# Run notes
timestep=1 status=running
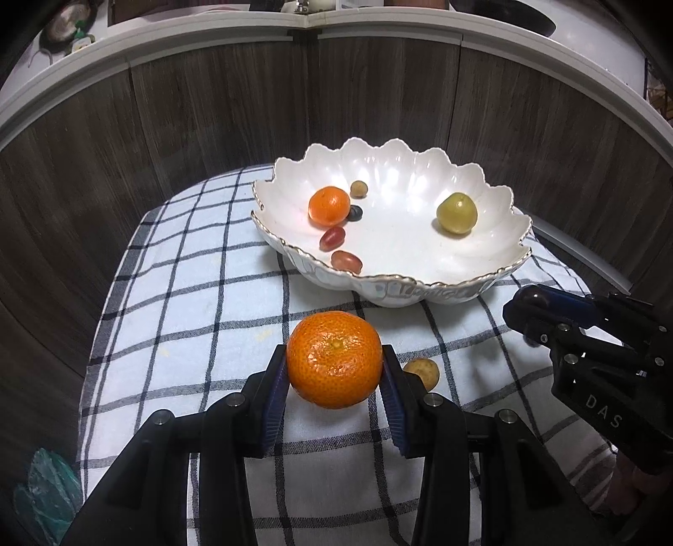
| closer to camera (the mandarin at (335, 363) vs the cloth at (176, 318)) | mandarin |
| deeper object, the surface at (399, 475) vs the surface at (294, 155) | surface at (294, 155) |
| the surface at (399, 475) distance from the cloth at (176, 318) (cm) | 22.0 |
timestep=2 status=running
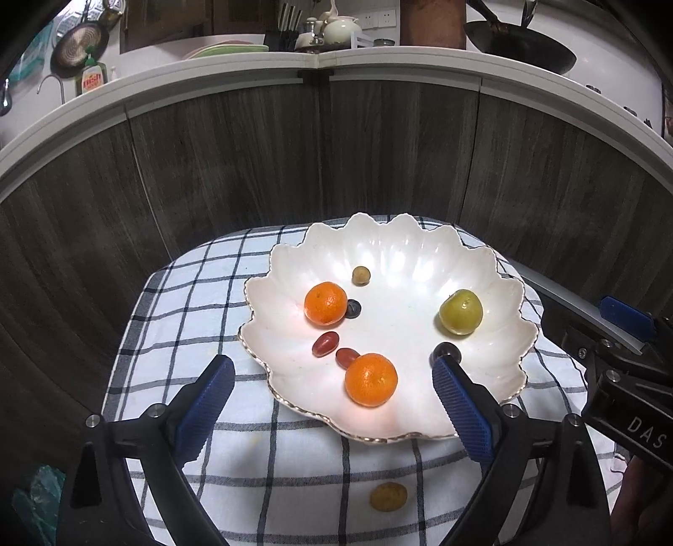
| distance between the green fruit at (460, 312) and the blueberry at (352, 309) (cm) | 11.5 |
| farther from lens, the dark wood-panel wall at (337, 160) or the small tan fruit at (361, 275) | dark wood-panel wall |
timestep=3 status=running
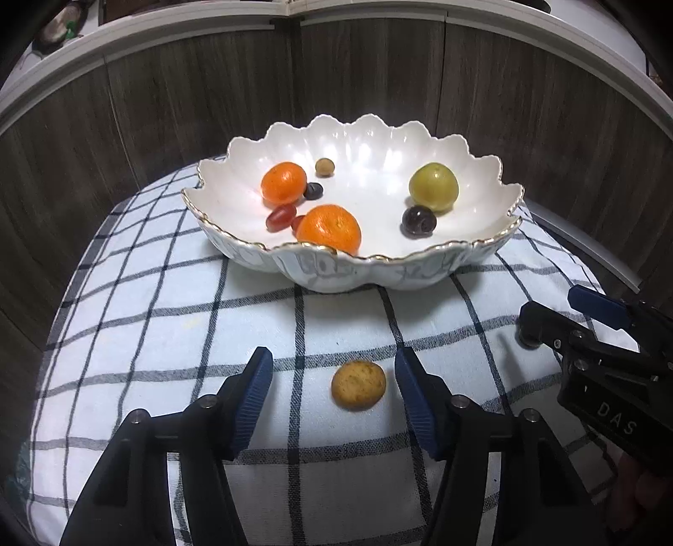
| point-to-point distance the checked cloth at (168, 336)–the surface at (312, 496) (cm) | 13.8 |
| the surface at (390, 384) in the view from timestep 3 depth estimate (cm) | 13.3 |
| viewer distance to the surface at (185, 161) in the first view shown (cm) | 40.2 |
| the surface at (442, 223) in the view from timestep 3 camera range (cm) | 21.8 |
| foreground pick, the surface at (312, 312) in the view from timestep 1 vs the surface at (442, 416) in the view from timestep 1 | surface at (442, 416) in the view from timestep 1 |
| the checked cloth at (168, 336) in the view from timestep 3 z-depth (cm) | 15.4 |
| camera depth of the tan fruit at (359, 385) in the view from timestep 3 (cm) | 11.5 |
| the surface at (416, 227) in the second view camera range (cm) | 32.3 |
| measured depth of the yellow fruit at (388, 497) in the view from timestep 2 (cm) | 13.5 |
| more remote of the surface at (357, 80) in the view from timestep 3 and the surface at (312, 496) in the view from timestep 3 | surface at (357, 80) in the view from timestep 3 |
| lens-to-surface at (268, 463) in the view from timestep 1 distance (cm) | 13.2 |
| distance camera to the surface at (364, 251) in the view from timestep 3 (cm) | 19.7 |
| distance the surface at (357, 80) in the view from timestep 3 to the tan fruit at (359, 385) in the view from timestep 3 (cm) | 58.1 |
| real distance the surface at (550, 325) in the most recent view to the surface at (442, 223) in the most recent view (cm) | 13.5 |
